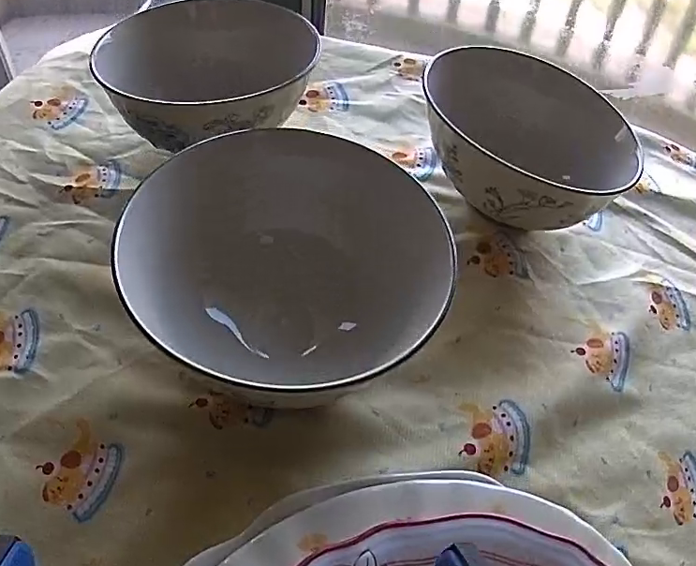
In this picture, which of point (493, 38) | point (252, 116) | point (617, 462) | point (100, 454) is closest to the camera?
point (100, 454)

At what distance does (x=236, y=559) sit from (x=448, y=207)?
0.771 ft

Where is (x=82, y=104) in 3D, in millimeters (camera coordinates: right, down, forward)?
(-176, -132, 360)

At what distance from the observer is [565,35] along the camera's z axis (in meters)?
1.898

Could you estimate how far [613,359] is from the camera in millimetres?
283

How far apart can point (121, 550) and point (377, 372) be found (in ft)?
0.410

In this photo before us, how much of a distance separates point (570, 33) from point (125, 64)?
201.6 cm

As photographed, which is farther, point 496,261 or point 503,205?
point 496,261

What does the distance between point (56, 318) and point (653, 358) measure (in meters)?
0.321

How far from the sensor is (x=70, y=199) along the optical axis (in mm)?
307

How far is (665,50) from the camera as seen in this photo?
5.918 feet

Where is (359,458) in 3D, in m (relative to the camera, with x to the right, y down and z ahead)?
(0.006, 0.072, 0.233)

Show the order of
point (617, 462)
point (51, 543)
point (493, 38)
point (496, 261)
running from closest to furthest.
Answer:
1. point (51, 543)
2. point (617, 462)
3. point (496, 261)
4. point (493, 38)

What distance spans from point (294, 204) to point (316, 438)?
10.2 cm

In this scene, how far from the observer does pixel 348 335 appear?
23.8 centimetres

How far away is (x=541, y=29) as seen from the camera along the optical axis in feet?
6.252

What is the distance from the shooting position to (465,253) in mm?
317

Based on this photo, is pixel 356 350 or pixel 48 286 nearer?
pixel 356 350

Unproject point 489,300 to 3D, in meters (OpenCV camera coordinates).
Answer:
(0.075, 0.007, 0.298)

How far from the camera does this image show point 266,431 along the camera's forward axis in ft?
0.777

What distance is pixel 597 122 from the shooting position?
1.051ft

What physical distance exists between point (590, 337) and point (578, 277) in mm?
44

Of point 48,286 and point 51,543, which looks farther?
point 48,286
